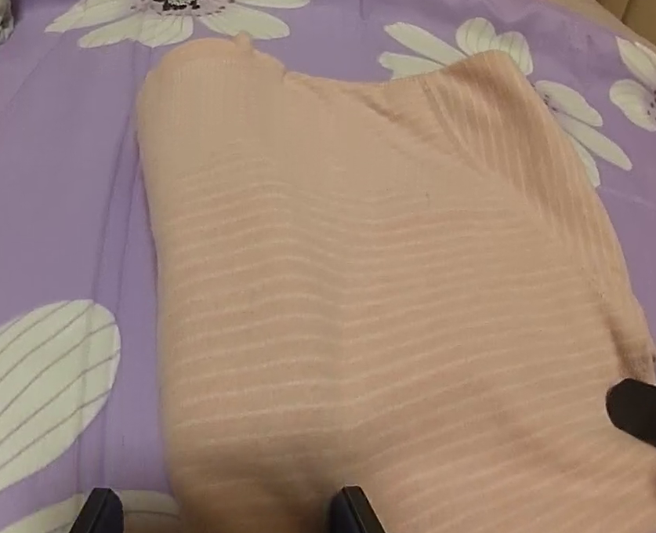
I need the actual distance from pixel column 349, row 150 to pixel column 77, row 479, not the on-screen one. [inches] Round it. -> 6 in.
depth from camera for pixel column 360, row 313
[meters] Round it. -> 0.14 m.
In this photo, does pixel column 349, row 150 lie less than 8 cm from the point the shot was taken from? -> No.
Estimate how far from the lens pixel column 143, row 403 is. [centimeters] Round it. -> 13 cm.
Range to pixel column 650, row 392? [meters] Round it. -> 0.14 m.
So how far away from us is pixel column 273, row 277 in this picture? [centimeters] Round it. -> 14 cm.
